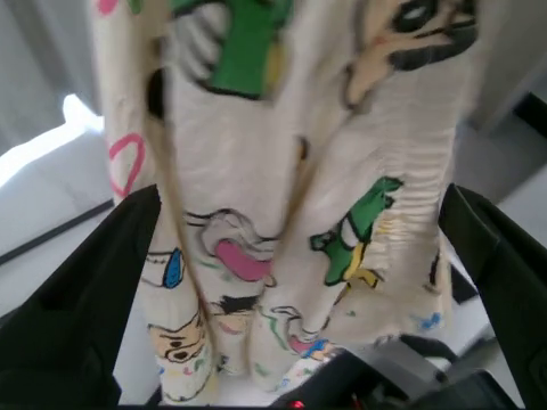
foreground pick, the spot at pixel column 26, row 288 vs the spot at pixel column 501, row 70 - The spot at pixel column 26, row 288
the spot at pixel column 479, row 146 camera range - 1297 mm
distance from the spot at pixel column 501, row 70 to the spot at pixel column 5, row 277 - 1532 mm
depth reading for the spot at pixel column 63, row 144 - 1064 mm
